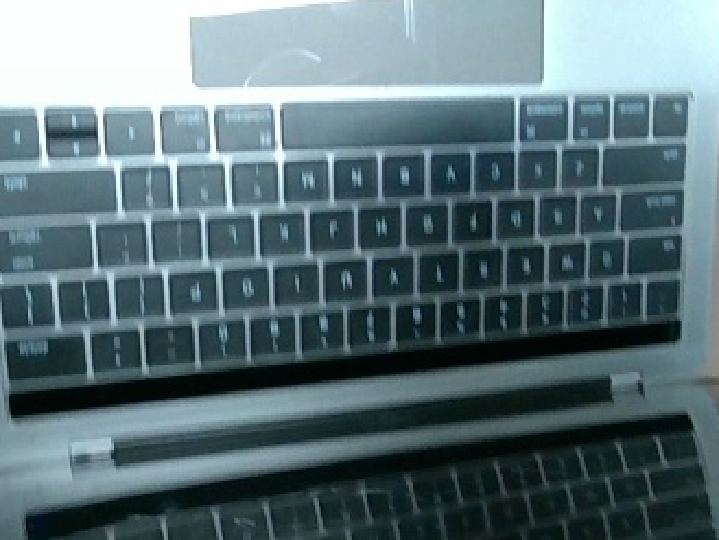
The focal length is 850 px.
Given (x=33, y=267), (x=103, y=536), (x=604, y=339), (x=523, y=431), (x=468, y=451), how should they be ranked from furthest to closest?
(x=604, y=339) → (x=523, y=431) → (x=468, y=451) → (x=33, y=267) → (x=103, y=536)

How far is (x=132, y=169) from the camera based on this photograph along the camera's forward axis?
28.1 cm

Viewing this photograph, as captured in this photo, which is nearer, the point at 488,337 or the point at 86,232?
the point at 86,232

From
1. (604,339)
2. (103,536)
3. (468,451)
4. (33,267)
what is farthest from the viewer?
(604,339)

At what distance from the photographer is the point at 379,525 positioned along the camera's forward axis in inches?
9.05

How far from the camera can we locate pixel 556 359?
0.357 metres

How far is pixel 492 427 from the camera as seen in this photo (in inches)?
13.77

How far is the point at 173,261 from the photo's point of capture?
0.954ft

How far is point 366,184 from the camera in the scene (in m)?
0.315

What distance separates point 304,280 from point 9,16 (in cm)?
13.4

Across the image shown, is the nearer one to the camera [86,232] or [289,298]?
[86,232]

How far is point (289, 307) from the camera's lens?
310mm

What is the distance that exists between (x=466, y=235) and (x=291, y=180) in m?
0.074

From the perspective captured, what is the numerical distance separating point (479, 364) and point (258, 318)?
0.094 meters

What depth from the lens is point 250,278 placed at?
30.2 centimetres

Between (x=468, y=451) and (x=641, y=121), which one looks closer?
(x=468, y=451)

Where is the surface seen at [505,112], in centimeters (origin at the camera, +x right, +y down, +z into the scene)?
(5.4, -5.9, 33.3)

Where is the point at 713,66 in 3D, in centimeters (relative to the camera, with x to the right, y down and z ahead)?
(14.2, -8.2, 36.9)

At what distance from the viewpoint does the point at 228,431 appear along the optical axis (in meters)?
0.306

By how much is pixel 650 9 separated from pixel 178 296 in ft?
0.710

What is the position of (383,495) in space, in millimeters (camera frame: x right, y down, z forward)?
(7, 67, 253)

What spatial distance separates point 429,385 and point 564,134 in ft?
0.364

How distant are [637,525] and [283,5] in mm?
197
